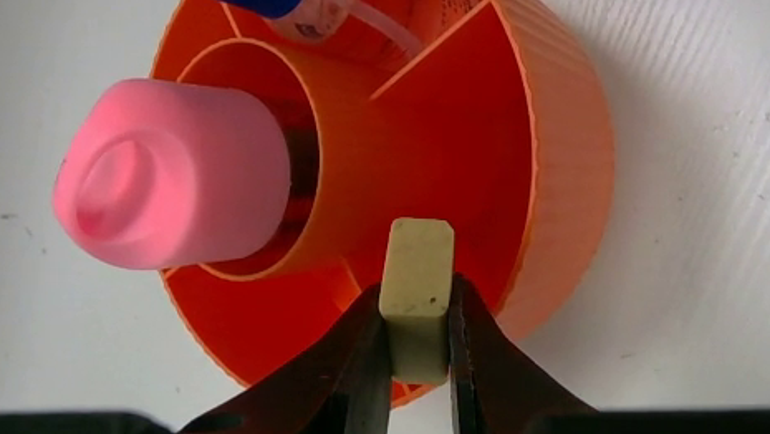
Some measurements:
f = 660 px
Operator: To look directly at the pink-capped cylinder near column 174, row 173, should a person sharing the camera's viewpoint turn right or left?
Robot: left
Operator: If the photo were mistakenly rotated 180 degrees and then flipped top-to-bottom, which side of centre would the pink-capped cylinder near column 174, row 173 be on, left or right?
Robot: right
